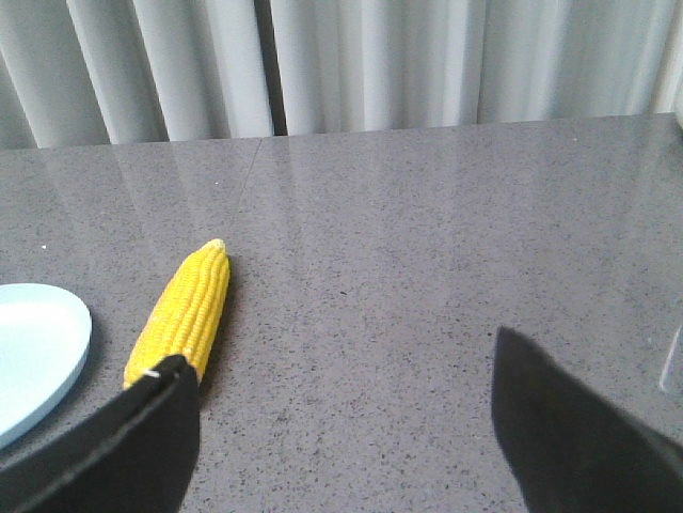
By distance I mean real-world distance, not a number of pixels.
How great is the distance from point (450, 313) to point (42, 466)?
1.241 ft

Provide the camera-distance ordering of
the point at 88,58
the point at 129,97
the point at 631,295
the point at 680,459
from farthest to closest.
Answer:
the point at 129,97, the point at 88,58, the point at 631,295, the point at 680,459

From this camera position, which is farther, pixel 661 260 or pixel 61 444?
pixel 661 260

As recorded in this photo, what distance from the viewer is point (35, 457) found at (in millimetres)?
76

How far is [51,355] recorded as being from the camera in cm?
40.8

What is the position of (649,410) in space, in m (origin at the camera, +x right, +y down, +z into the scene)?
(0.200, 0.107, 0.340)

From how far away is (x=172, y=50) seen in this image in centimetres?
71.2

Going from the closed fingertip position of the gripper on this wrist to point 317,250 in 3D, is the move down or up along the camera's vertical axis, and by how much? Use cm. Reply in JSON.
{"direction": "up", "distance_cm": 2.6}

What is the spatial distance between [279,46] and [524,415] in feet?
2.24

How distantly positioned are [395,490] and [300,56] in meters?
0.57

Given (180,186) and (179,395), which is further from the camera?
(180,186)

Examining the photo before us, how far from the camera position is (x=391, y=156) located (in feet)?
2.21

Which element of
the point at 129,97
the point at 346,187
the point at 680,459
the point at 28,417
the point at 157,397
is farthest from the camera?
the point at 129,97

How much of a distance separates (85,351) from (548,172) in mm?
509

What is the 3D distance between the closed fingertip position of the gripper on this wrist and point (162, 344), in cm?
26.9

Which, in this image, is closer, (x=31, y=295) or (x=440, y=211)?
(x=31, y=295)

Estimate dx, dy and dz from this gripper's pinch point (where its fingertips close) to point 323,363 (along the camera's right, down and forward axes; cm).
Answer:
(-1.4, 5.7, 27.3)

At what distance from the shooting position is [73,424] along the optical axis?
0.36m

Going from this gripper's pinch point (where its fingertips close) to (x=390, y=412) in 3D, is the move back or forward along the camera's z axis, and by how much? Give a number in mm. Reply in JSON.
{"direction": "forward", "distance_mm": 235}

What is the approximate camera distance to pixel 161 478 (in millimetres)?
95

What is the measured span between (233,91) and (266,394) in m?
0.50

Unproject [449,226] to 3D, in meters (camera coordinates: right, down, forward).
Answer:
(0.113, -0.018, 0.532)

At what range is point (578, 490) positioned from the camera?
0.08 metres

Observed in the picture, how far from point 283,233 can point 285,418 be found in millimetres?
229

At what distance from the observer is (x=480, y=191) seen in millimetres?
585

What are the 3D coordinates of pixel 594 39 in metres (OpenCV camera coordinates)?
(0.344, -0.275, 0.711)

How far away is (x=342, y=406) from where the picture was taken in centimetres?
35.8
